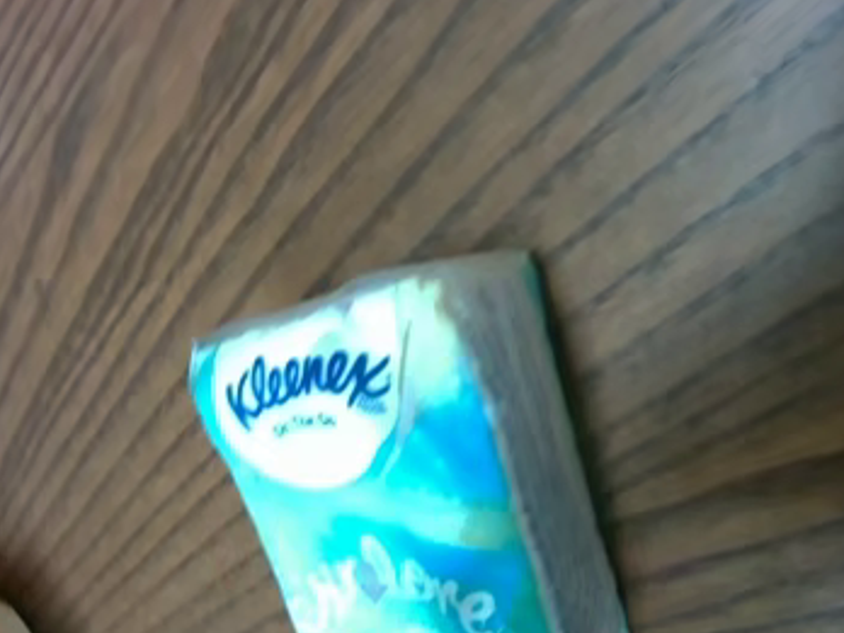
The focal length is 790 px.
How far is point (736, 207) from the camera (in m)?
0.100
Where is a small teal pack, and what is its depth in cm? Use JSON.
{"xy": [379, 401], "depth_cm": 10.2}
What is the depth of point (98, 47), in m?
0.152
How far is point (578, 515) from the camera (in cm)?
11.7
